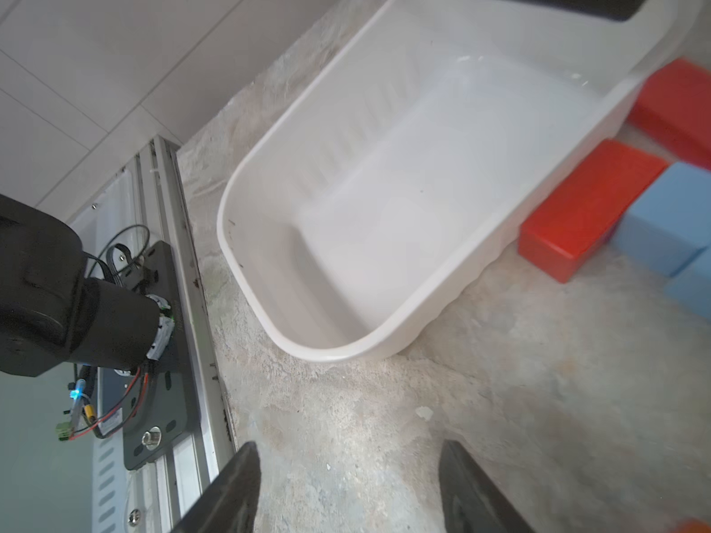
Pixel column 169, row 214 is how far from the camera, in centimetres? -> The camera is 36.3 cm from pixel column 169, row 214.
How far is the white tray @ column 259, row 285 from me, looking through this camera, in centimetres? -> That's 17.6 cm.
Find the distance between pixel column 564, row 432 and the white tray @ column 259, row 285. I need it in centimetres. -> Estimated: 17.1 cm.
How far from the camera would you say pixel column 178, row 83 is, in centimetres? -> 44.5 cm, roughly.
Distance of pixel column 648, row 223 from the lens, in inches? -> 5.4 in.
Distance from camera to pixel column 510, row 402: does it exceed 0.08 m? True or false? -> true
